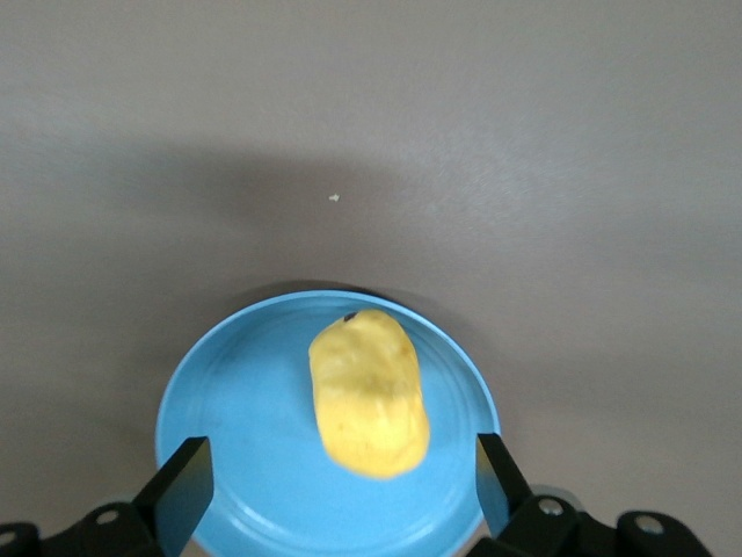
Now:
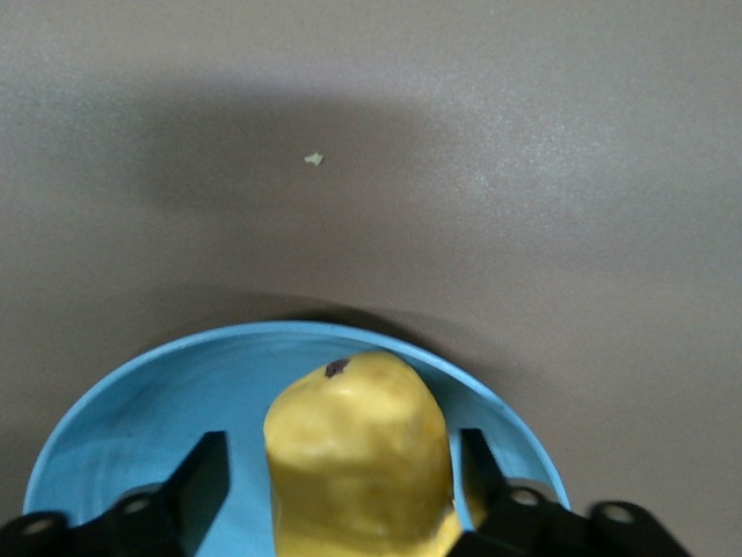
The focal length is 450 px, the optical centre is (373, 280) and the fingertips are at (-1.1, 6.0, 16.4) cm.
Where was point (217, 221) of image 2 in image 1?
[276, 234]
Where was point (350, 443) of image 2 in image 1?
[360, 354]
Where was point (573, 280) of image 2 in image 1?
[492, 267]
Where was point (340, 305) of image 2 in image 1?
[351, 284]
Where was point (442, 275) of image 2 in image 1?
[412, 265]
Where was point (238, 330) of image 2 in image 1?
[292, 296]
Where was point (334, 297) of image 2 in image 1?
[347, 279]
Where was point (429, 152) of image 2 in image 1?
[401, 192]
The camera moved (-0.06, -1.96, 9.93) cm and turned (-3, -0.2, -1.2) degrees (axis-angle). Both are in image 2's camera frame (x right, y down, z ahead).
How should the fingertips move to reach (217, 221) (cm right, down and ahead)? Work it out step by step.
In image 1: (276, 234)
Lens distortion: small
With the camera's turn undone = (276, 234) rotated by (3, 0.2, 1.2) degrees = (278, 208)
Disparity in x = 278 - 217 = 61 px
Pixels from centre = 278 - 373 = -95 px
Depth = (focal length * move right - pixels from centre * move ahead) / disparity = (450 * (-0.06) - (-95) * 9.93) / 61 = (-27 - (-943.35)) / 61 = 916.35 / 61 = 15.0 cm
Right of the camera = (x - centre x) * depth / focal length = (217 - 373) * 15.0 / 450 = -5.2 cm
Down from the camera = (y - centre y) * depth / focal length = (221 - 280) * 15.0 / 450 = -2.0 cm
Offset = (right, down, depth) - fingertips = (-5.2, -2.0, 15.0) - (-1.1, 6.0, 16.4) = (-4.1, -8.0, -1.4) cm
Between the fingers? no
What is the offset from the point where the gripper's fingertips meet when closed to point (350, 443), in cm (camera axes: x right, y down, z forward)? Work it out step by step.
In image 1: (360, 354)
Lens distortion: small
With the camera's turn undone = (360, 354) rotated by (3, 0.2, 1.2) degrees = (360, 330)
Disparity in y = 330 - 443 = -113 px
Pixels from centre = 330 - 280 = 50 px
Depth = (focal length * move down - pixels from centre * move ahead) / disparity = (450 * (-1.96) - 50 * 9.93) / (-113) = (-882 - 496.5) / (-113) = -1378.5 / (-113) = 12.2 cm
Right of the camera = (x - centre x) * depth / focal length = (350 - 373) * 12.2 / 450 = -0.6 cm
Down from the camera = (y - centre y) * depth / focal length = (443 - 280) * 12.2 / 450 = 4.4 cm
Offset = (right, down, depth) - fingertips = (-0.6, 4.4, 12.2) - (-1.1, 6.0, 16.4) = (0.5, -1.6, -4.2) cm
Between the fingers? no
